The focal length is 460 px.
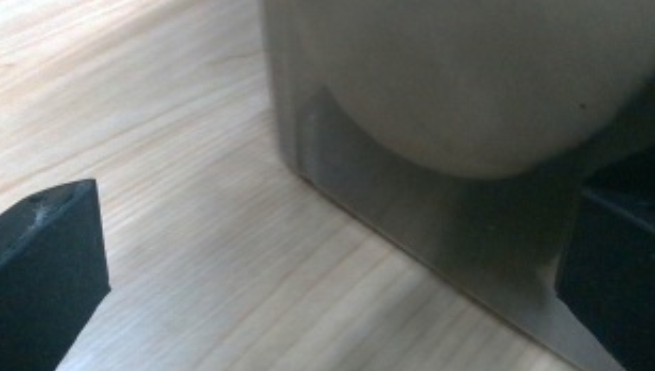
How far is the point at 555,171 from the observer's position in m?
0.10

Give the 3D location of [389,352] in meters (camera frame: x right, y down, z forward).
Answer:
(0.019, 0.053, 0.147)

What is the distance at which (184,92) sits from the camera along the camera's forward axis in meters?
0.20

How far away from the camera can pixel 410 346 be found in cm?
14.9

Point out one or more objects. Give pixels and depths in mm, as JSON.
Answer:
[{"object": "container", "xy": [478, 67], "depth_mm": 106}]

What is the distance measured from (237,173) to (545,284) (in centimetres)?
10.9

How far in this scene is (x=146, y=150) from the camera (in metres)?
0.18

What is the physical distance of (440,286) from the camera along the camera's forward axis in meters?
0.16

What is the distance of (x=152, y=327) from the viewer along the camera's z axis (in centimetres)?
14.2

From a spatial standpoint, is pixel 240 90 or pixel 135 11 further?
pixel 135 11

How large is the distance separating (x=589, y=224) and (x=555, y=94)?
2.7 cm

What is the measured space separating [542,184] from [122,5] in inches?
8.35

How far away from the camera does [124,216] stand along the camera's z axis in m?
0.16

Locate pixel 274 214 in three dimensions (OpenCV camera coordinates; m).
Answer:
(-0.020, 0.011, 0.169)

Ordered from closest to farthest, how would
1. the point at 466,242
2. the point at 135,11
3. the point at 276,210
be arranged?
the point at 466,242
the point at 276,210
the point at 135,11

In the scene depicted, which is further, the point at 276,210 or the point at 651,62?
the point at 276,210

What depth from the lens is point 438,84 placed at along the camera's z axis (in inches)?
4.19

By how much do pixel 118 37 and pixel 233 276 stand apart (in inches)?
5.24
